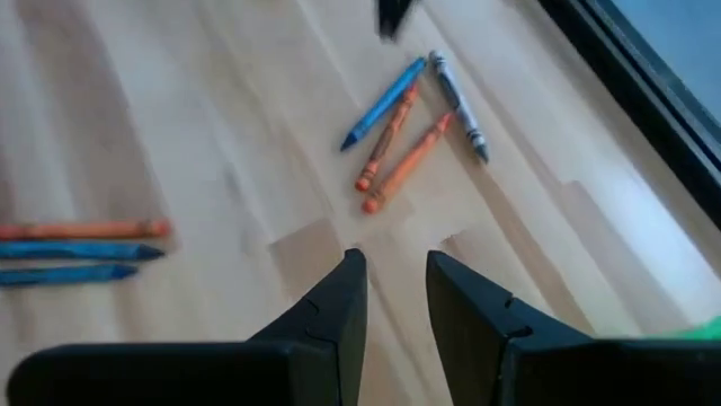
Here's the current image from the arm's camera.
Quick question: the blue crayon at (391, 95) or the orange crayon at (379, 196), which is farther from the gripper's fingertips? the blue crayon
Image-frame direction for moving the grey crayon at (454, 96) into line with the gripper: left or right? left
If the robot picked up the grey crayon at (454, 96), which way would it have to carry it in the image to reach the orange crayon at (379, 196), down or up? down
